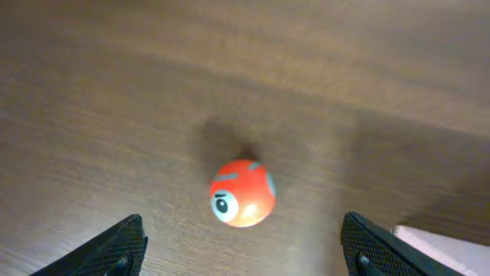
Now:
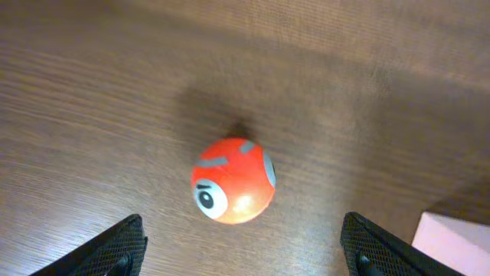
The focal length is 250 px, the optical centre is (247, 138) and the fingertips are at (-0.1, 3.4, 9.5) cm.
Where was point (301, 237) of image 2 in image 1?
[296, 245]
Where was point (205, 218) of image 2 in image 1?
[217, 227]
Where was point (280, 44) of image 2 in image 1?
[279, 89]
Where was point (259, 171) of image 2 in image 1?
[264, 185]
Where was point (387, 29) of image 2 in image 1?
[360, 80]
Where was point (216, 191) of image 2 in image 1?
[230, 199]
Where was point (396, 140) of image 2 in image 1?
[372, 164]
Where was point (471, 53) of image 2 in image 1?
[426, 99]
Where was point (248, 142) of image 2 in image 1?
[255, 162]
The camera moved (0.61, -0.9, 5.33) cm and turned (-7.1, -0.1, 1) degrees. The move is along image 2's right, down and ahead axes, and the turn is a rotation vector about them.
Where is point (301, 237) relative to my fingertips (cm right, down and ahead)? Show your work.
Match in image 1: (296, 245)
Lens distortion: small
With the camera's turn undone = (296, 245) rotated by (7.1, 0.1, -1) degrees = (296, 209)
Parallax in y = 209 - 237 = -28 px
Pixels from centre = 209 - 138 = 71 px
Depth = (focal length * move down - pixels from centre * move ahead) / parallax = (250 * (-0.9) - 71 * 5.33) / (-28) = (-225 - 378.43) / (-28) = -603.43 / (-28) = 21.6 cm
Right of the camera = (x - centre x) * depth / focal length = (301 - 247) * 21.6 / 250 = 4.7 cm
Down from the camera = (y - centre y) * depth / focal length = (237 - 138) * 21.6 / 250 = 8.6 cm
Offset = (right, down, depth) - fingertips = (4.7, 8.6, 21.6) - (-0.1, 3.4, 9.5) = (4.8, 5.2, 12.1) cm
Would closing now pinch that exact spot? no
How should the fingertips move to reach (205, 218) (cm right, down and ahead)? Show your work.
Match in image 1: (217, 227)
Lens distortion: small
With the camera's turn undone = (217, 227) rotated by (7.1, 0.1, -1) degrees = (220, 194)
Parallax in y = 194 - 218 = -24 px
Pixels from centre = 194 - 138 = 56 px
Depth = (focal length * move down - pixels from centre * move ahead) / parallax = (250 * (-0.9) - 56 * 5.33) / (-24) = (-225 - 298.48) / (-24) = -523.48 / (-24) = 21.8 cm
Right of the camera = (x - centre x) * depth / focal length = (205 - 247) * 21.8 / 250 = -3.7 cm
Down from the camera = (y - centre y) * depth / focal length = (218 - 138) * 21.8 / 250 = 7.0 cm
Offset = (right, down, depth) - fingertips = (-3.7, 7.0, 21.8) - (-0.1, 3.4, 9.5) = (-3.6, 3.6, 12.3) cm
Would closing now pinch that exact spot? no
